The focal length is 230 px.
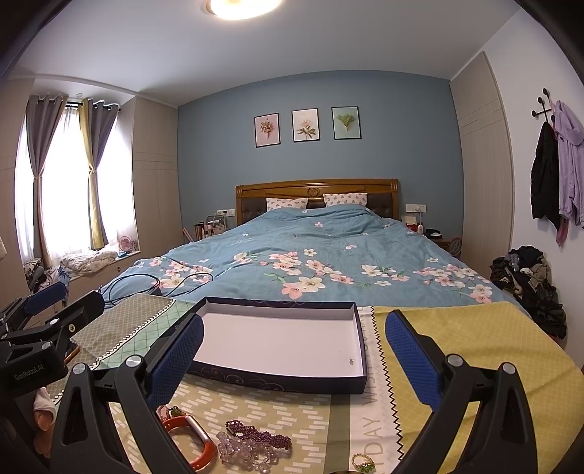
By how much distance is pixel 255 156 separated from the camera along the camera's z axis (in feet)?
7.947

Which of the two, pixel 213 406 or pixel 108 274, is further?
pixel 108 274

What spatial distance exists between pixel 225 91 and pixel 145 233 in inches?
81.37

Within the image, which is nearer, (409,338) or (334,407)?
(409,338)

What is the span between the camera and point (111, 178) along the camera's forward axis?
187.1cm

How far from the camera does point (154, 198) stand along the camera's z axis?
2325 millimetres

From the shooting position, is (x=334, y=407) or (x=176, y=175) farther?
(x=176, y=175)

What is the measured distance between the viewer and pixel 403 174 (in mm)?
2111

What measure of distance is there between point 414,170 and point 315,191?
1.145 m

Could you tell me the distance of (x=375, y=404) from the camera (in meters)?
0.198

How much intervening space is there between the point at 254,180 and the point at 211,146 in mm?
785

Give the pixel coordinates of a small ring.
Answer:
(362, 463)

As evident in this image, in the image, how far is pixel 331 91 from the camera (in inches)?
80.12

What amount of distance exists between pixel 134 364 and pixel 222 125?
2.980m

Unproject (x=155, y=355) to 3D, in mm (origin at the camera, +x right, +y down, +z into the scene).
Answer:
(-52, 39, 67)

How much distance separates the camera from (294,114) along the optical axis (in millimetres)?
2199

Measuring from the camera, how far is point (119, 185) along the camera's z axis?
1.989m

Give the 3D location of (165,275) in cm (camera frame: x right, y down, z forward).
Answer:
(-59.9, 10.8, 92.9)
